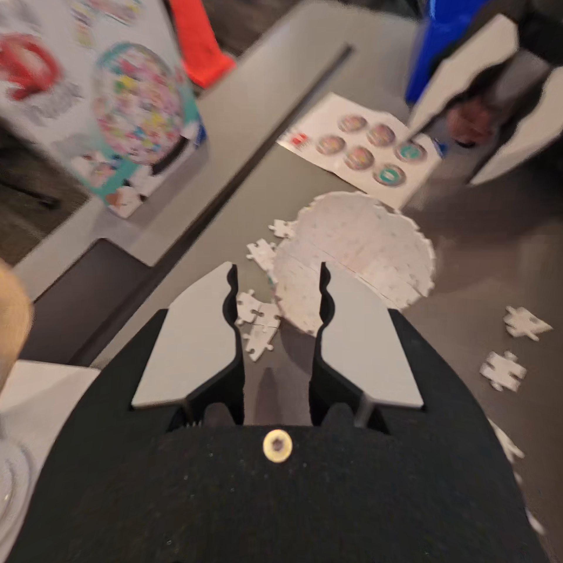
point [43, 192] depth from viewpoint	1.249 m.
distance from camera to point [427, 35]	0.310 m.
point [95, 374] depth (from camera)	0.247 m.
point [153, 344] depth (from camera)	0.077 m.
